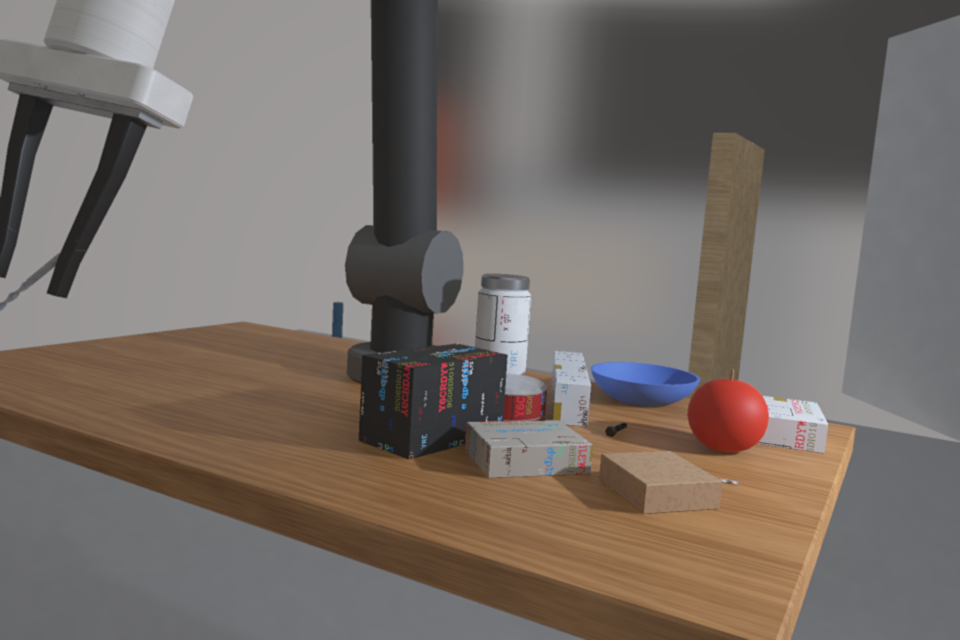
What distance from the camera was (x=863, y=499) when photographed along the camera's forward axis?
3437mm

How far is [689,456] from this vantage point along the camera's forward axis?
704 mm

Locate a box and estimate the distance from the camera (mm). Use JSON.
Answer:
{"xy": [570, 389], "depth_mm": 776}

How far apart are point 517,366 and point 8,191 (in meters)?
0.53

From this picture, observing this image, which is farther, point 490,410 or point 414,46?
point 414,46

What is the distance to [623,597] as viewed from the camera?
0.43 m

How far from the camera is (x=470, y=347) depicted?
74.4 cm

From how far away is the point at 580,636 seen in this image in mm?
443

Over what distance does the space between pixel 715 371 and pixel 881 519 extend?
4.076 ft

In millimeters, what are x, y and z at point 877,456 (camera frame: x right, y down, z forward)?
(2100, 721, 4123)

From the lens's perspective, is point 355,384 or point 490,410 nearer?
point 490,410

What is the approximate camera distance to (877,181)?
17.769ft

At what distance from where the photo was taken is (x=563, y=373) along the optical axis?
82.1 cm

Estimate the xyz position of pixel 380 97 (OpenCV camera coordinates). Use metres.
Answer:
(-0.109, -0.244, 0.857)

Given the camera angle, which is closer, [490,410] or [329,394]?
[490,410]

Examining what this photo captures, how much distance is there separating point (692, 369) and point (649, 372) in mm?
1676

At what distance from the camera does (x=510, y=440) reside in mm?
628

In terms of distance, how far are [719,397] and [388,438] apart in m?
0.30
